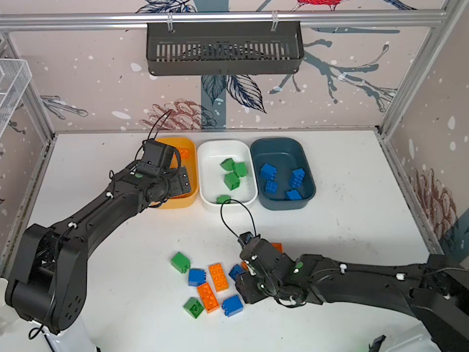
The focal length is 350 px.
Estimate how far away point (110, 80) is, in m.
1.12
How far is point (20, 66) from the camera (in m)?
0.90
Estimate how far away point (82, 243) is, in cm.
48.9
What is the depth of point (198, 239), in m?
0.97
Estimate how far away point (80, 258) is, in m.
0.47
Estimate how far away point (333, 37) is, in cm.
101.8
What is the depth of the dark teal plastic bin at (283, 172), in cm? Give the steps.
Endpoints: (255, 177), (311, 167)
Actual size ≈ 17.0 cm
Apparent size = √((311 − 255)² + (177 − 167)²) = 57 px
Distance = focal length × actual size / apparent size = 350 × 17.0 / 57 = 104.4 cm
